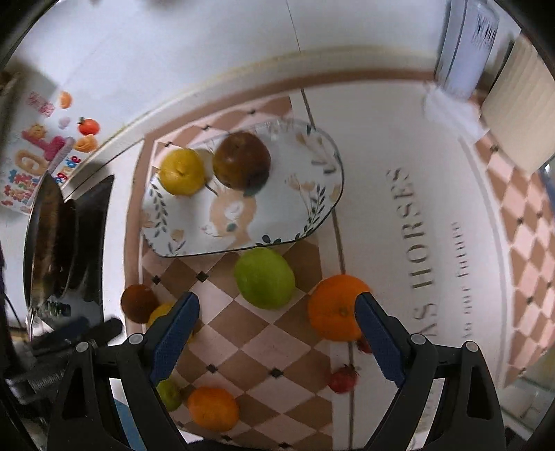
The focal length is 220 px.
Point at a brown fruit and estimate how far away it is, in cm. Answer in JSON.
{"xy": [241, 160], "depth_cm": 21.0}
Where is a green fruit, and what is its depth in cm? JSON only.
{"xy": [264, 278], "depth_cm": 18.6}
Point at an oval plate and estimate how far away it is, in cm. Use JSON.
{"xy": [305, 208], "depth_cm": 23.2}
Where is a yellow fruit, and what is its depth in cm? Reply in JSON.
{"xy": [182, 172], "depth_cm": 22.7}
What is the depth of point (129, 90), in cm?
25.0
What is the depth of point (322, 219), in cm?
20.4
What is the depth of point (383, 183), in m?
0.23
